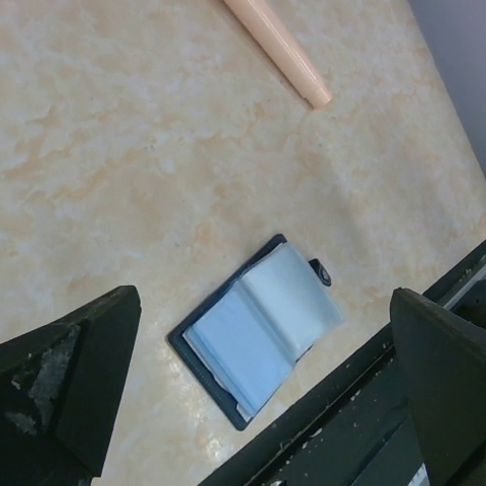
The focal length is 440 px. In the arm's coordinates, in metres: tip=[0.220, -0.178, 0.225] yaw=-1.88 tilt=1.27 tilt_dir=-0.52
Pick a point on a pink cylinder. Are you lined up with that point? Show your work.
Pink cylinder: pixel (275, 52)
Spot straight below the gripper: (95, 350)
Error right in the image ~ 0.142 m
Error up in the image ~ 0.322 m
Image right, in the arm's axes = (cos(yaw), sin(yaw)) = (cos(-1.88), sin(-1.88)) = (-0.304, -0.953)
Image up, in the arm's axes = (-sin(yaw), cos(yaw)) = (0.953, -0.304)
Move = error right * image right + error up * image up = 0.142 * (-0.304, -0.953) + 0.322 * (0.953, -0.304) = (0.264, -0.233) m
Goal = tip + move = (0.220, -0.178) + (0.264, -0.233) = (0.484, -0.411) m
Length of the move = sqrt(0.264**2 + (-0.233)**2) = 0.352 m
Lined up (within 0.02 m)? 0.352 >= 0.02, so no
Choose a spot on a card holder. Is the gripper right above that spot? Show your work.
Card holder: pixel (260, 324)
Spot straight below the gripper: (95, 350)
Error right in the image ~ 0.137 m
Error up in the image ~ 0.030 m
Image right, in the arm's axes = (cos(yaw), sin(yaw)) = (cos(-1.88), sin(-1.88)) = (-0.304, -0.953)
Image up, in the arm's axes = (-sin(yaw), cos(yaw)) = (0.953, -0.304)
Move = error right * image right + error up * image up = 0.137 * (-0.304, -0.953) + 0.030 * (0.953, -0.304) = (-0.013, -0.140) m
Goal = tip + move = (0.220, -0.178) + (-0.013, -0.140) = (0.207, -0.318) m
Length of the move = sqrt((-0.013)**2 + (-0.140)**2) = 0.141 m
Lined up (within 0.02 m)? 0.141 >= 0.02, so no
